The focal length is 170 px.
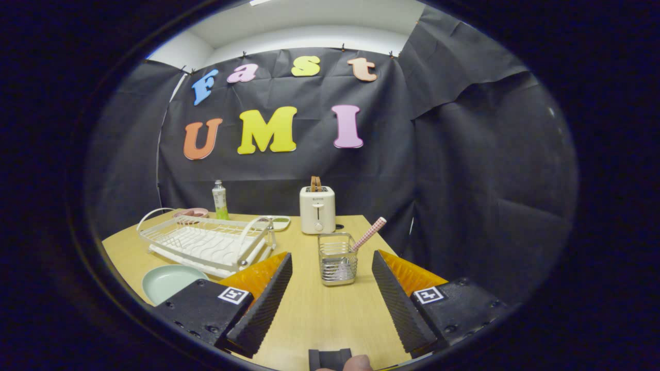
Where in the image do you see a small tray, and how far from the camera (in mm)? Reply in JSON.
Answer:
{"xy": [278, 222], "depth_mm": 655}

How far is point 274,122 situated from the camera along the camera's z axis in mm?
814

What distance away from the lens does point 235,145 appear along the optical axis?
0.79 meters

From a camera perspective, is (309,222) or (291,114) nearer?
(309,222)

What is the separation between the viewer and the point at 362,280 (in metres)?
0.29

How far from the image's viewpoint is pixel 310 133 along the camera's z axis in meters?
0.85

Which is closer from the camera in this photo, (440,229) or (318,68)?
(440,229)

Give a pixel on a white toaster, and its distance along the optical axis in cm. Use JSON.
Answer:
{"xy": [317, 208], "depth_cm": 54.6}

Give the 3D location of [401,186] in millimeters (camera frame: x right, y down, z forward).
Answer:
(397, -19, 931)

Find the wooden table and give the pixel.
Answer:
(319, 314)

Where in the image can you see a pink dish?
(192,212)

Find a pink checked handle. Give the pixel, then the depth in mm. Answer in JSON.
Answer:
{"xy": [369, 233], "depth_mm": 280}

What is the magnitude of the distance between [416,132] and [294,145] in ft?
2.34

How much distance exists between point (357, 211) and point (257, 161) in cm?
64.4

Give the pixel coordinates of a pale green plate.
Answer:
(167, 282)

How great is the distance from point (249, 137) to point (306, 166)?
0.38 m

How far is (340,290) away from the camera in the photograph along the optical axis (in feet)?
0.84

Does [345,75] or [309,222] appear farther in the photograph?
[345,75]

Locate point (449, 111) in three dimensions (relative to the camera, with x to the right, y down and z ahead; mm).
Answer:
(509, -400, 516)

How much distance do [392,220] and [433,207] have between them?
0.29 m

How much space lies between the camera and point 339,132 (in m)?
0.87

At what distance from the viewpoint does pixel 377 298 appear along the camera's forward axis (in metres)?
0.23

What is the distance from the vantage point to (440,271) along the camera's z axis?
0.61 meters
